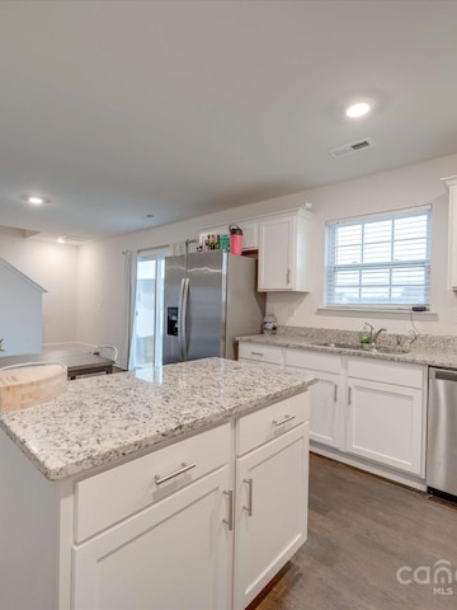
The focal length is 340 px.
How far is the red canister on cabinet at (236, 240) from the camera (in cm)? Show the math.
Endpoints: (236, 225), (236, 255)
Physical size ≈ 32.4 cm
Apparent size = 255 − 225 = 30 px
Depth = focal length × physical size / apparent size = 340 × 32.4 / 30 = 367.2 cm
